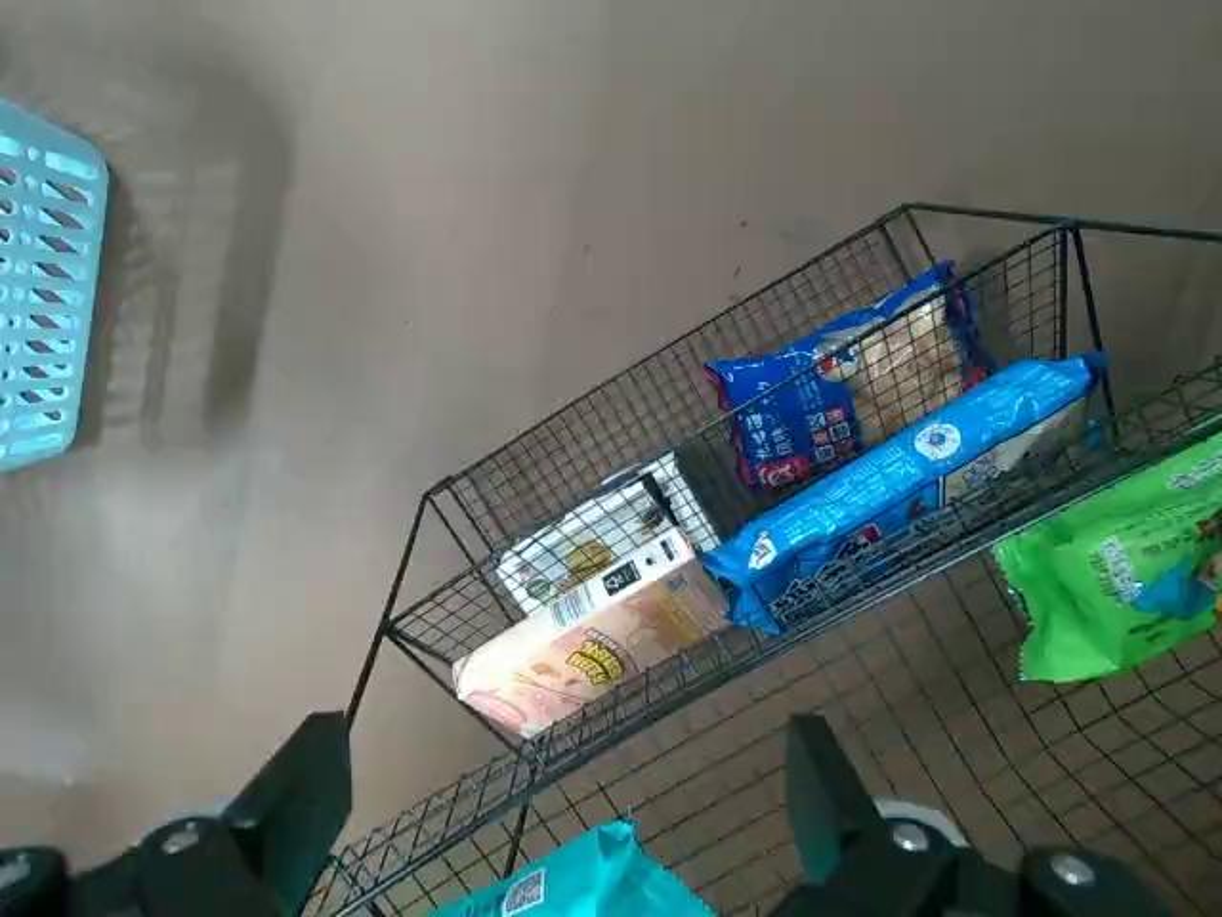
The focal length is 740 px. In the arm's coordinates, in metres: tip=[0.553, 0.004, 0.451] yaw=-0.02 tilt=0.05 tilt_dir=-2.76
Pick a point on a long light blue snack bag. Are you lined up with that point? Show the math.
Long light blue snack bag: pixel (1016, 415)
Going straight down, the gripper lands at: (630, 455)
Gap right in the image ≈ 0.206 m
Gap up in the image ≈ 0.046 m
Image right, in the arm's axes = (cos(yaw), sin(yaw)) = (cos(-0.02), sin(-0.02)) = (1.000, -0.020)
Image up, in the arm's axes = (-sin(yaw), cos(yaw)) = (0.020, 1.000)
Move = gap right × image right + gap up × image up = 0.206 × (1.000, -0.020) + 0.046 × (0.020, 1.000) = (0.207, 0.042) m
New position = tip + move = (0.553, 0.004) + (0.207, 0.042) = (0.760, 0.046) m
Distance to move = √(0.207² + 0.042²) = 0.211 m
Lined up (within 0.02 m)? 0.211 ≥ 0.02, so no
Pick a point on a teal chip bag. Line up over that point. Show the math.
Teal chip bag: pixel (596, 877)
Going straight down, the gripper lands at: (630, 455)
Gap right in the image ≈ 0.000 m
Gap up in the image ≈ -0.091 m
Image right, in the arm's axes = (cos(yaw), sin(yaw)) = (cos(-0.02), sin(-0.02)) = (1.000, -0.020)
Image up, in the arm's axes = (-sin(yaw), cos(yaw)) = (0.020, 1.000)
Move = gap right × image right + gap up × image up = 0.000 × (1.000, -0.020) + (-0.091) × (0.020, 1.000) = (-0.002, -0.091) m
New position = tip + move = (0.553, 0.004) + (-0.002, -0.091) = (0.551, -0.087) m
Distance to move = √((-0.002)² + (-0.091)²) = 0.091 m
Lined up before moving (within 0.02 m)? 0.091 ≥ 0.02, so no
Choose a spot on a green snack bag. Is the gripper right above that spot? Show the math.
Green snack bag: pixel (1117, 574)
Going straight down, the gripper lands at: (630, 455)
Gap right in the image ≈ 0.145 m
Gap up in the image ≈ 0.016 m (as if seen from straight overhead; perspective puts the point's pixel below the landing spot)
Image right, in the arm's axes = (cos(yaw), sin(yaw)) = (cos(-0.02), sin(-0.02)) = (1.000, -0.020)
Image up, in the arm's axes = (-sin(yaw), cos(yaw)) = (0.020, 1.000)
Move = gap right × image right + gap up × image up = 0.145 × (1.000, -0.020) + 0.016 × (0.020, 1.000) = (0.145, 0.013) m
New position = tip + move = (0.553, 0.004) + (0.145, 0.013) = (0.698, 0.017) m
Distance to move = √(0.145² + 0.013²) = 0.146 m
Lined up (within 0.02 m)? 0.146 ≥ 0.02, so no
